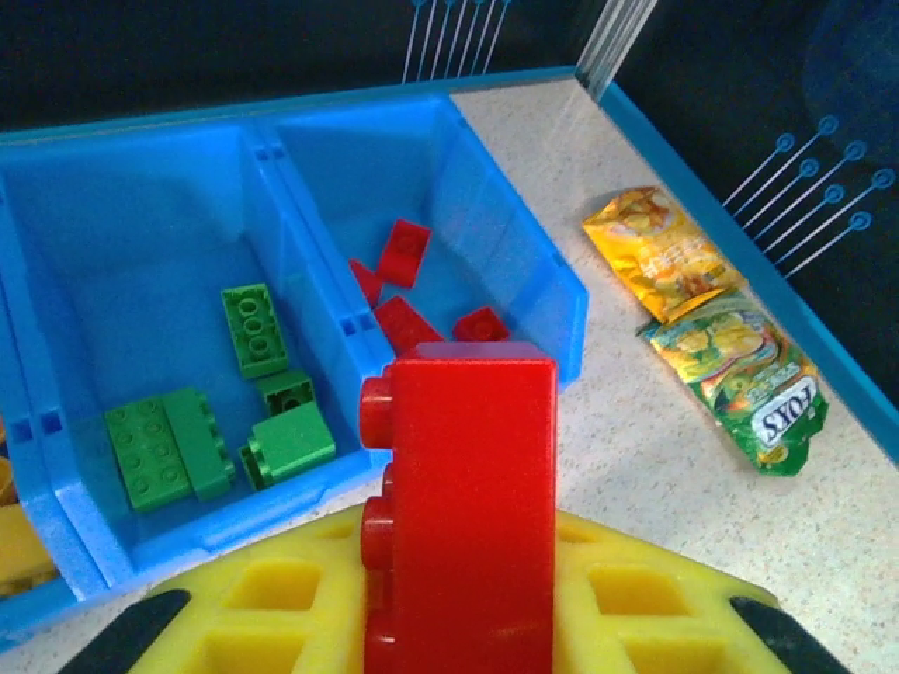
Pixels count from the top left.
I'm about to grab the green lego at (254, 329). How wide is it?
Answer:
The real width of the green lego at (254, 329) is roughly 0.032 m.
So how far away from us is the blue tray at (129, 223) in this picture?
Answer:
Looking through the camera, the blue tray at (129, 223) is about 0.362 m away.
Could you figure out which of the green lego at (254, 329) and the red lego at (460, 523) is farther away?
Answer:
Between the red lego at (460, 523) and the green lego at (254, 329), the one that lies farther from the camera is the green lego.
